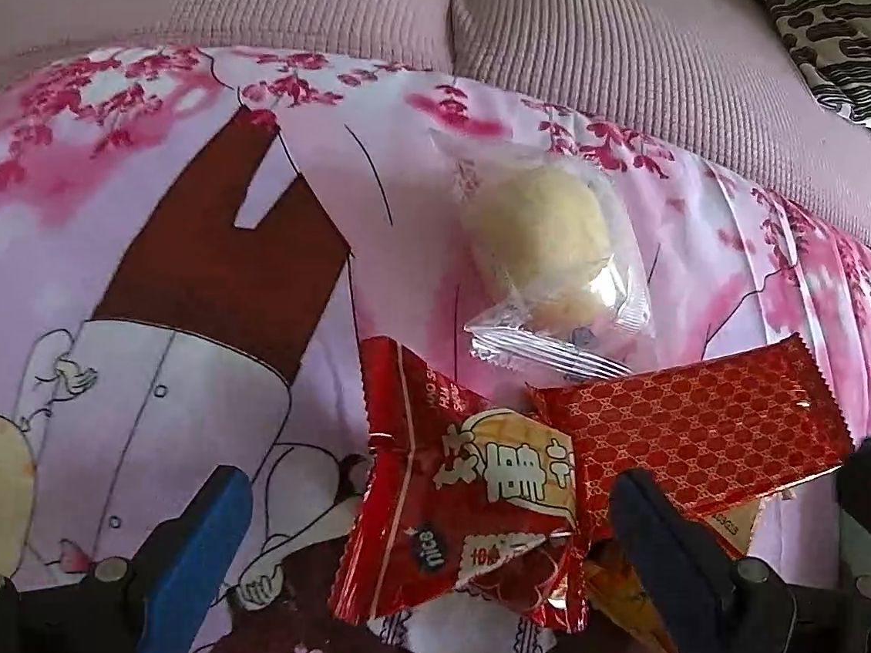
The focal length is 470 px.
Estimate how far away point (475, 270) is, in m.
0.174
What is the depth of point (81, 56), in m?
0.192
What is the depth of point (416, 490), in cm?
10.2
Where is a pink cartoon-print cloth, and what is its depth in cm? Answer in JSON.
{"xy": [131, 290], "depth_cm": 14.3}
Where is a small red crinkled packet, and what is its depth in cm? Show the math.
Position in the image: (469, 495)
Opposite edges: (370, 480), (574, 486)
Size in the image = sqrt((574 - 370)**2 + (486 - 480)**2) = 204 px
Physical size ~ 4.7 cm
Depth = focal length * physical size / size in the image = 470 * 4.7 / 204 = 10.8 cm
